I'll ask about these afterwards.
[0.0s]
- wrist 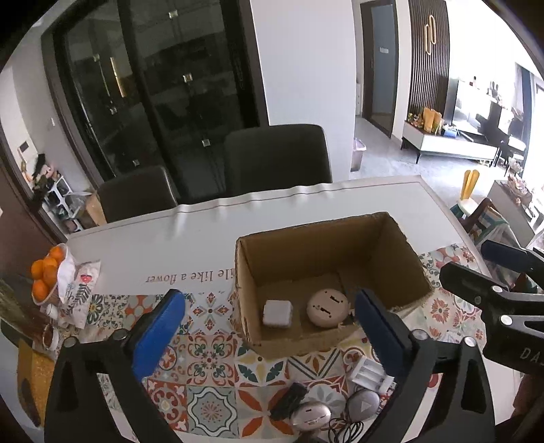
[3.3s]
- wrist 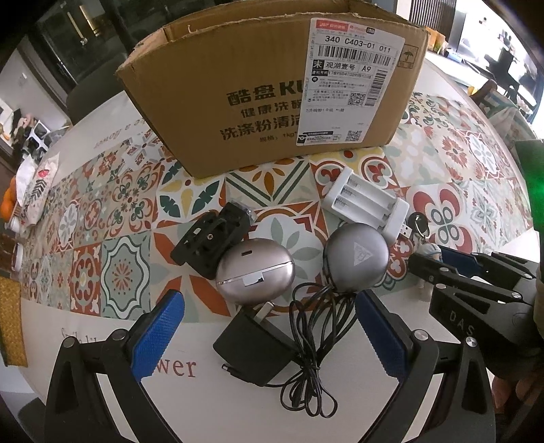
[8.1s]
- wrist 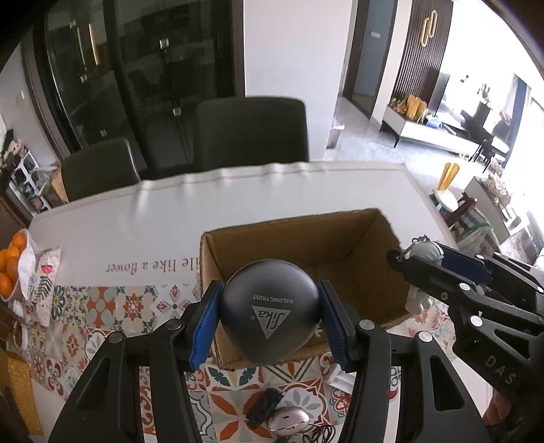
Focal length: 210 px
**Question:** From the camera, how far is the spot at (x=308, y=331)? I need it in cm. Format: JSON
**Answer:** {"estimate_cm": 10.1}

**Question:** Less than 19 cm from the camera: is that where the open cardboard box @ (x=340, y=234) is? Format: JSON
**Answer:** {"estimate": false}

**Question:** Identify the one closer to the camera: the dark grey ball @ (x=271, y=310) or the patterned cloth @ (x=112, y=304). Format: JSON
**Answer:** {"estimate": "dark grey ball"}

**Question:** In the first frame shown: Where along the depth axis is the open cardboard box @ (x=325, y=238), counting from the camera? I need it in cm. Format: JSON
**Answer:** {"estimate_cm": 30.8}

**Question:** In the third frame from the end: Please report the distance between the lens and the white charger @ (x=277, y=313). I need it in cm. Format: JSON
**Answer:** {"estimate_cm": 32.2}

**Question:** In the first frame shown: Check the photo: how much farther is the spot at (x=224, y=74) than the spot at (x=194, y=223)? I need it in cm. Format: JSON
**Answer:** {"estimate_cm": 47.8}

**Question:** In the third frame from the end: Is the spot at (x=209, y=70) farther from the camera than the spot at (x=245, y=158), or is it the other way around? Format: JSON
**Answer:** {"estimate": "spot at (x=209, y=70)"}

